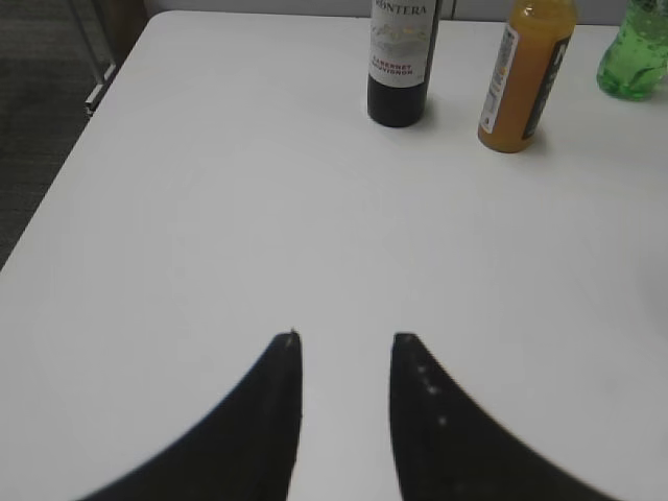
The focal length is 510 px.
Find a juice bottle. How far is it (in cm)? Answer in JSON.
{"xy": [541, 25], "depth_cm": 38.2}
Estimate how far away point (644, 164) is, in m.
0.454
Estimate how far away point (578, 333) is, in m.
0.350
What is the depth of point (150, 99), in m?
0.545
